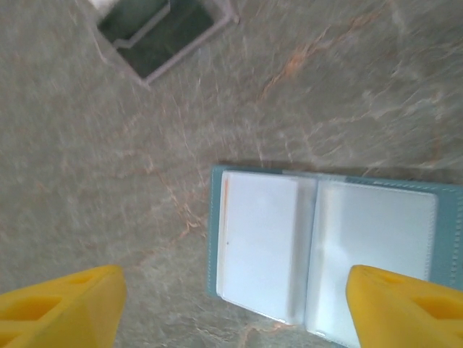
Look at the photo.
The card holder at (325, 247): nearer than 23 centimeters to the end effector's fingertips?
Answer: Yes.
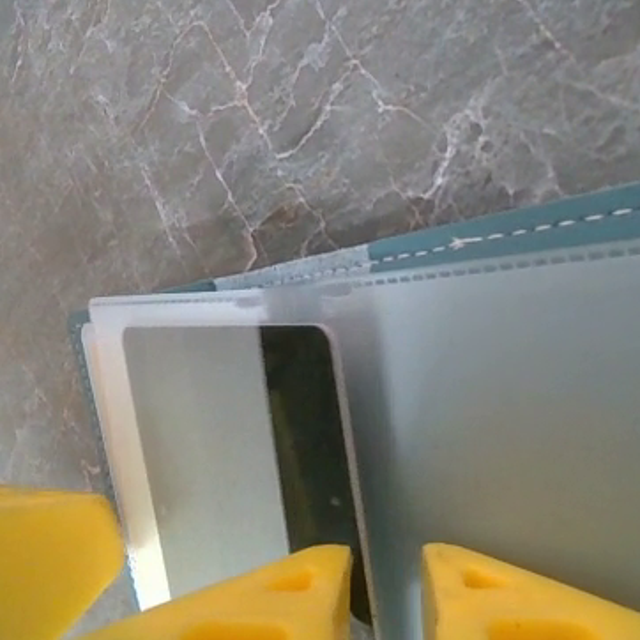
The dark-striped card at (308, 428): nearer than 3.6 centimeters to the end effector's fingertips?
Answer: Yes.
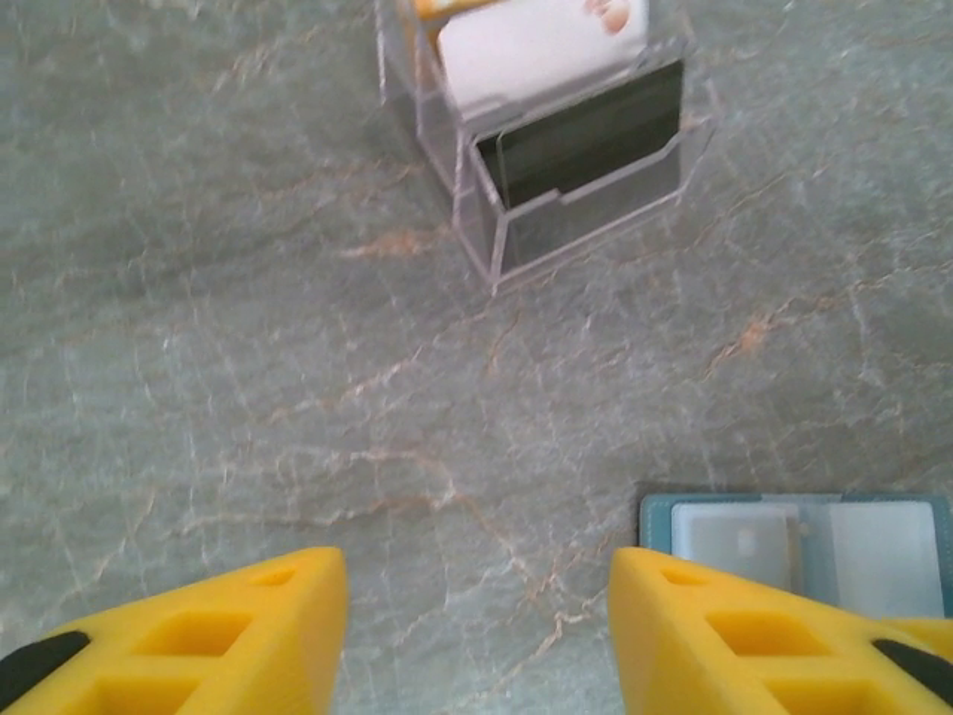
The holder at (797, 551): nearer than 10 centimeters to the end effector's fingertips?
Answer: No.
